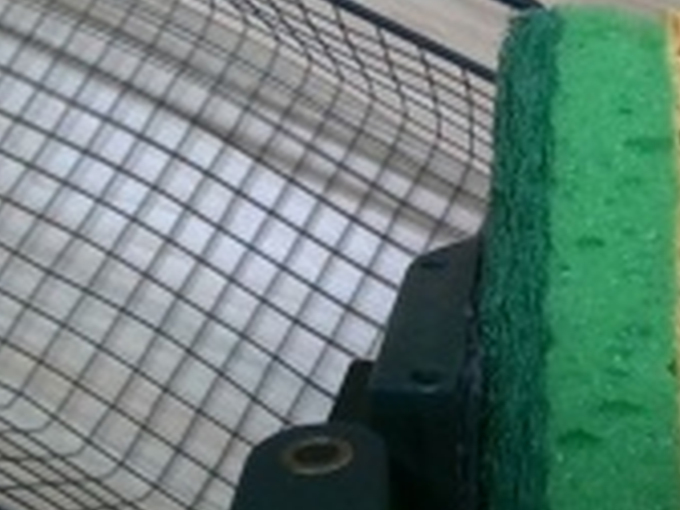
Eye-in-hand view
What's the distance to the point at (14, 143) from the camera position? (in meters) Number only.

0.315

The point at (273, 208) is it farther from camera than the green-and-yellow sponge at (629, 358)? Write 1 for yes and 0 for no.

1

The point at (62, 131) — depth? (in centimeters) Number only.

31.4

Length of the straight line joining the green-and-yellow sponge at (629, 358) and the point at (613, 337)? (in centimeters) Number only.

0.2

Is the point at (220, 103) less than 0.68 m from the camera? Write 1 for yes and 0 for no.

1

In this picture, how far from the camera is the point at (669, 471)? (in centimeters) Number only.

7.0

